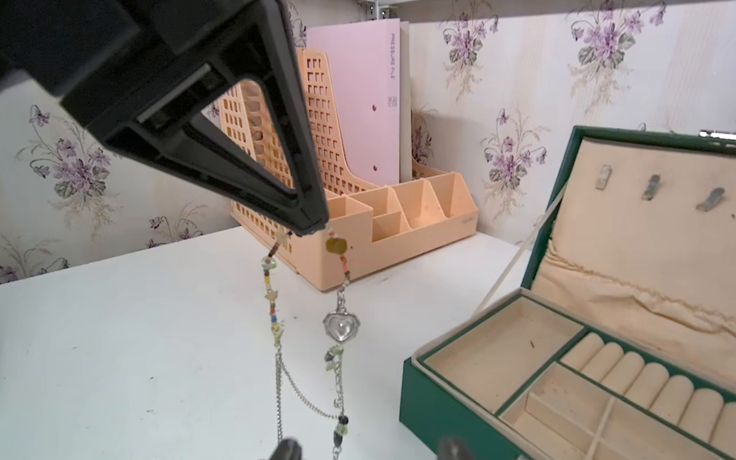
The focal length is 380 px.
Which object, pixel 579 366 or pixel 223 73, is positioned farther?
pixel 579 366

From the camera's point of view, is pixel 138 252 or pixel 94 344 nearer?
pixel 94 344

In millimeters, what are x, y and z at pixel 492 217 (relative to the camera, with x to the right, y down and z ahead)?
(229, -21, 700)

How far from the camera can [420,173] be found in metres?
0.729

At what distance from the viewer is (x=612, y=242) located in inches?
14.00

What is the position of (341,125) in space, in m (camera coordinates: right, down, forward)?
(-0.044, -0.165, 0.647)

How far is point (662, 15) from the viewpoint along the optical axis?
0.486 meters

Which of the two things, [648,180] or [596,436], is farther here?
[648,180]

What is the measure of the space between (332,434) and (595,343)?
0.229 meters

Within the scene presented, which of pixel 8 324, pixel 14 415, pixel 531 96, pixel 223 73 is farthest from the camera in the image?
pixel 531 96

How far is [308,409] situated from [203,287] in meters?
0.241

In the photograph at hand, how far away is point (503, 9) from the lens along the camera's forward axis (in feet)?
2.070

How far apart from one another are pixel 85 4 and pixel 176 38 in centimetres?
1.7

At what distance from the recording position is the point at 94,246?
1.884ft

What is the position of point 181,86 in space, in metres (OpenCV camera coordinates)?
(-0.051, -0.036, 0.103)

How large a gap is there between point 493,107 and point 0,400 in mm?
721

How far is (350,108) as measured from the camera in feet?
2.035

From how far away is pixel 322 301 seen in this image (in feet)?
1.510

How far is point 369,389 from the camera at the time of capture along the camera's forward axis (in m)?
0.336

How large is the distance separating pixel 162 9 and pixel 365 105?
525 mm

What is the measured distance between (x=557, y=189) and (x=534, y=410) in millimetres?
209

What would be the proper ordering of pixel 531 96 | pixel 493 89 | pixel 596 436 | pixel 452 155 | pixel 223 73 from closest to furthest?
pixel 223 73
pixel 596 436
pixel 531 96
pixel 493 89
pixel 452 155

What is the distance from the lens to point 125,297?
0.451 metres
